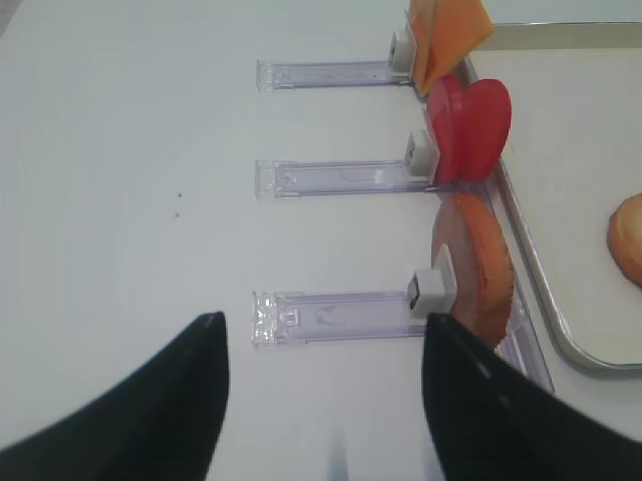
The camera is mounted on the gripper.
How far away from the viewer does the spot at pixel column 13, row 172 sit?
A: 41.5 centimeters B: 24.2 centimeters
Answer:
A
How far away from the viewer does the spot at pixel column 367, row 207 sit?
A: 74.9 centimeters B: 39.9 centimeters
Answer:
B
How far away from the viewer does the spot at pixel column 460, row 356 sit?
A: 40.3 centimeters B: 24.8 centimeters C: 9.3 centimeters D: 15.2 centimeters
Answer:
C
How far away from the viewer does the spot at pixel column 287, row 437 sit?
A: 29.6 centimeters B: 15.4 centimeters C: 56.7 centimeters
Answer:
A
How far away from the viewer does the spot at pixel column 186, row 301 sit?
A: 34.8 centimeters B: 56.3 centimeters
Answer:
A
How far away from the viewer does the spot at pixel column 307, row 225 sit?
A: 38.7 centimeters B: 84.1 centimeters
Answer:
A
